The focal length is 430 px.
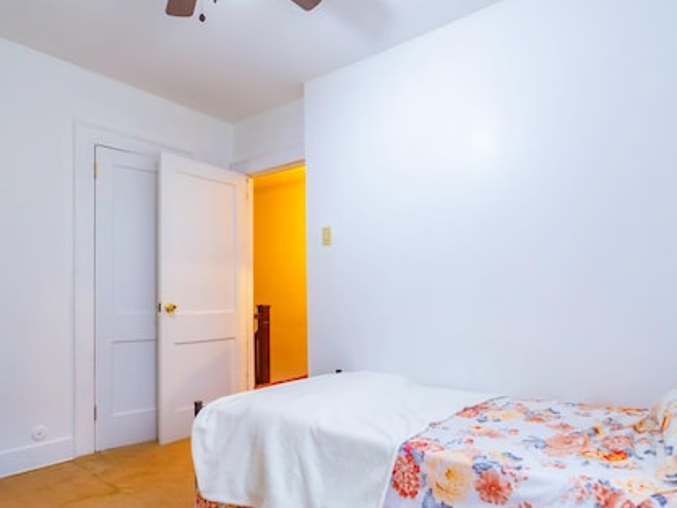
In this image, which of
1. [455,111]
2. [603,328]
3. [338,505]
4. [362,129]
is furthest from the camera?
[362,129]

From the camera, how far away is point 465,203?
2224 millimetres

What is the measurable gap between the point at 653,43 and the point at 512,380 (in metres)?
1.60

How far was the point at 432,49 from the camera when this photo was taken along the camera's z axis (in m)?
2.41

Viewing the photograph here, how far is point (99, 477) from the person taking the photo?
2.58m

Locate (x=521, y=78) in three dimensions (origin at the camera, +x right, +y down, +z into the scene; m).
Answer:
(0.91, -0.86, 2.06)

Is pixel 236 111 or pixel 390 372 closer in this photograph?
pixel 390 372

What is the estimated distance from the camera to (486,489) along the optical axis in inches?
45.2

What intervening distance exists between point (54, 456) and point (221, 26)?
2.75 m

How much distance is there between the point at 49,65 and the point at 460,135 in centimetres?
259

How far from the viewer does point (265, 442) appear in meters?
1.63

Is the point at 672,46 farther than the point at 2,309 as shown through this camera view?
No

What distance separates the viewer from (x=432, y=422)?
5.09ft

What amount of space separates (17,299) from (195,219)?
1176 millimetres

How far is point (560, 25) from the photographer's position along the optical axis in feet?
6.43

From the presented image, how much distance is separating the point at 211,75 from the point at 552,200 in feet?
7.72

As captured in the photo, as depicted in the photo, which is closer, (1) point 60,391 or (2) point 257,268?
(1) point 60,391

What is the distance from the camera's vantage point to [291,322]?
534 cm

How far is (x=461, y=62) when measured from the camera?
2.29 m

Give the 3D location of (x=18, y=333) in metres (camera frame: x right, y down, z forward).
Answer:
(-1.86, 0.47, 2.72)

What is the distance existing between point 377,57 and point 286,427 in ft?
7.15

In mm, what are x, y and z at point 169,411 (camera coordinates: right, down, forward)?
(-1174, 1117, 3159)

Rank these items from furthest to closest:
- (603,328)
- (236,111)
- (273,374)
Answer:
1. (273,374)
2. (236,111)
3. (603,328)
